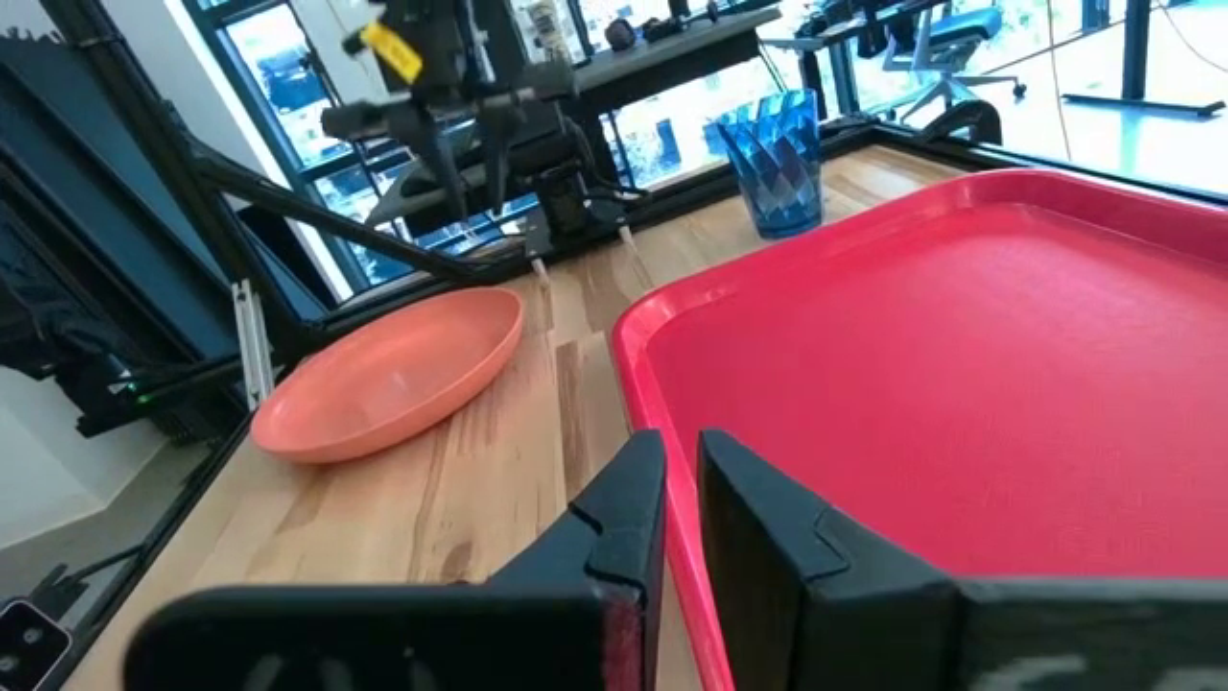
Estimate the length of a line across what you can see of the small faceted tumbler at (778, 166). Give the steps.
Physical size ≈ 7.3 cm
Opposite edges: (739, 181), (818, 152)
Size in the image = sqrt((818 - 739)^2 + (181 - 152)^2) = 84 px
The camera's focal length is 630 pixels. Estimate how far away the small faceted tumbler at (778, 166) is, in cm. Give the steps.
Distance = focal length * physical size / size in the image = 630 * 7.3 / 84 = 54.8 cm
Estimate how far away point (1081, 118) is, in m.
2.782
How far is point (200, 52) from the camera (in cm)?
297.2
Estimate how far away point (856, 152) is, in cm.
72.6
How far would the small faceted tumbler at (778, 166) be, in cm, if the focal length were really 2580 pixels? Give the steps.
Distance = focal length * physical size / size in the image = 2580 * 7.3 / 84 = 224.2 cm
